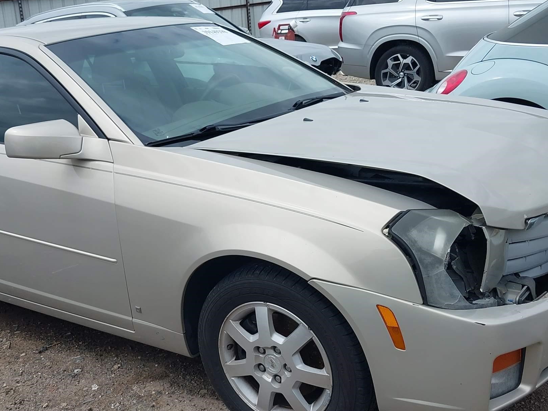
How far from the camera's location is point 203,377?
3.43 meters

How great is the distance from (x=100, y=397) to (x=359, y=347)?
1426mm

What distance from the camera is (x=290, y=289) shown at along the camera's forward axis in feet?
8.37

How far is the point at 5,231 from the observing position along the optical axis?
134 inches

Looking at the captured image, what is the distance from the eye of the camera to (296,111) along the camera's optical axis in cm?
349

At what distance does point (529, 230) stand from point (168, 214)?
1.34 meters

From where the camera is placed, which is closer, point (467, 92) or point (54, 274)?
point (54, 274)

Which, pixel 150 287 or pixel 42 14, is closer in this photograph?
pixel 150 287

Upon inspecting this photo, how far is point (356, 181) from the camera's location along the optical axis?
8.92 feet

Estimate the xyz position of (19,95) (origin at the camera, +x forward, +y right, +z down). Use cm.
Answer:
(344, -123, -53)

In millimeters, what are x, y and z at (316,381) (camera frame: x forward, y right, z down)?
(2639, 157, 646)

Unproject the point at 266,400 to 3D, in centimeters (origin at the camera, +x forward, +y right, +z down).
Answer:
(282, -3, 77)

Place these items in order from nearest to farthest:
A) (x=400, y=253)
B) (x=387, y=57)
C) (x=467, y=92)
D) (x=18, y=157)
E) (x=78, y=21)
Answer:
(x=400, y=253) < (x=18, y=157) < (x=78, y=21) < (x=467, y=92) < (x=387, y=57)

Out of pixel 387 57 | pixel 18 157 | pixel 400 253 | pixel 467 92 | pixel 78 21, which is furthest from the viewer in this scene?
pixel 387 57

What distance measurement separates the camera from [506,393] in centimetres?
249

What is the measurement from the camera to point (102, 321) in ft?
10.8

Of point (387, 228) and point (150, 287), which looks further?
point (150, 287)

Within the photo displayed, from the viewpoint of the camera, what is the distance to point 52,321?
4.16m

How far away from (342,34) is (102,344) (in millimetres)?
7321

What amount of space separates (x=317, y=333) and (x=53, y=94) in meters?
1.68

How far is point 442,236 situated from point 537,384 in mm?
634

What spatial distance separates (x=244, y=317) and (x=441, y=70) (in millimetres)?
7448

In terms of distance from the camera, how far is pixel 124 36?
365 centimetres
